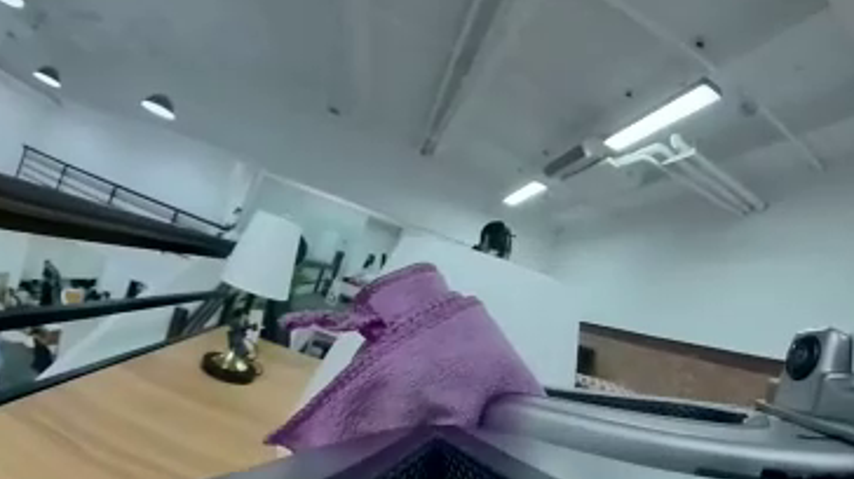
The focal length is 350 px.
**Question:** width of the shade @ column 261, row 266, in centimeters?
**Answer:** 13.4 cm wide.

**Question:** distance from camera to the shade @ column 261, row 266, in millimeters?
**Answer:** I'd estimate 720 mm.

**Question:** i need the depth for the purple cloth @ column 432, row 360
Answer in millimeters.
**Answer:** Somewhere near 115 mm.

